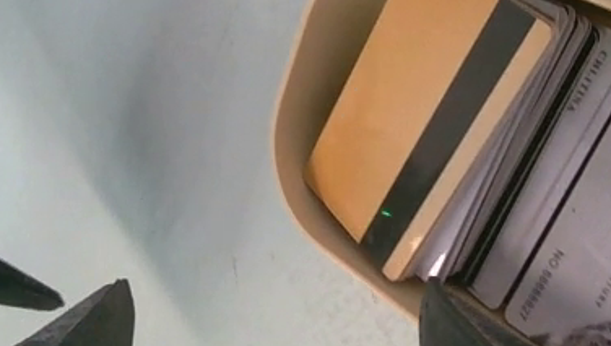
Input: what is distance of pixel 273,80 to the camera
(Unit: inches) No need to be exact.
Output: 12 in
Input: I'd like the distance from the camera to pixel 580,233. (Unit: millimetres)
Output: 196 mm
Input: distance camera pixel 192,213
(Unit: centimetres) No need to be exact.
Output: 34 cm
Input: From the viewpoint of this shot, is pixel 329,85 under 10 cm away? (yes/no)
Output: No
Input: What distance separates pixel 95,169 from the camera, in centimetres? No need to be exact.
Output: 40 cm
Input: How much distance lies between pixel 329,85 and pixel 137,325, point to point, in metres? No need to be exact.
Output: 0.21 m
